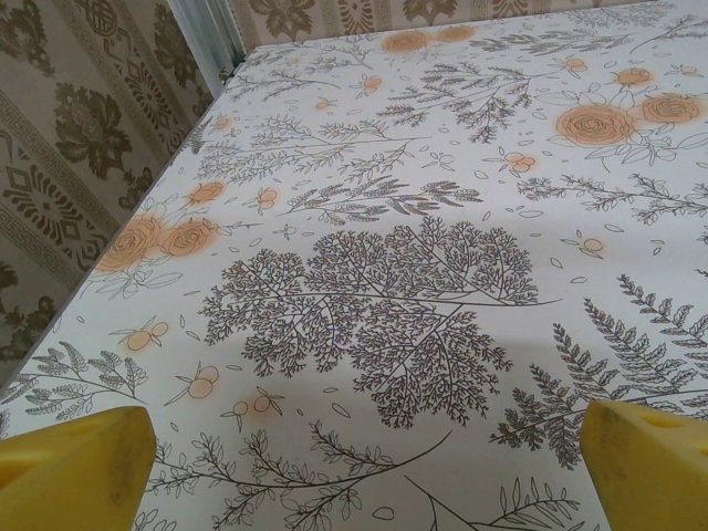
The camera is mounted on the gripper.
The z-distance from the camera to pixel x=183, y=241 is 25cm.
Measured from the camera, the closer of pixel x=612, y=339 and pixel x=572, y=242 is pixel x=612, y=339.
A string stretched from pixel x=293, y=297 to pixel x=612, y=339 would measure 14cm.
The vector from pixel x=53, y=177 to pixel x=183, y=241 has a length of 13cm.
